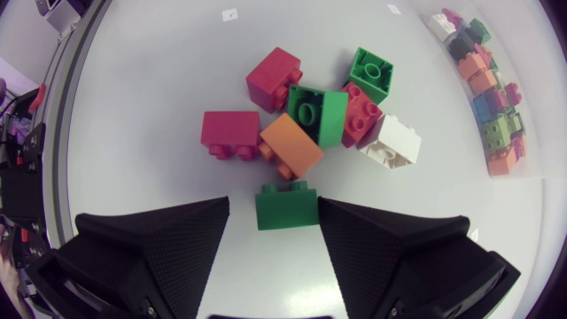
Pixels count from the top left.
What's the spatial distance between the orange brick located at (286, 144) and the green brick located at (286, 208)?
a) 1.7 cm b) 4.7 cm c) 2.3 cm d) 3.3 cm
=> d) 3.3 cm
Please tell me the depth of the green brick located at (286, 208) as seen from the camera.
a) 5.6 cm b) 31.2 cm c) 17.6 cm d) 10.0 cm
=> d) 10.0 cm
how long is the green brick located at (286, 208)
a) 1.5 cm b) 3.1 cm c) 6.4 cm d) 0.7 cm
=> b) 3.1 cm
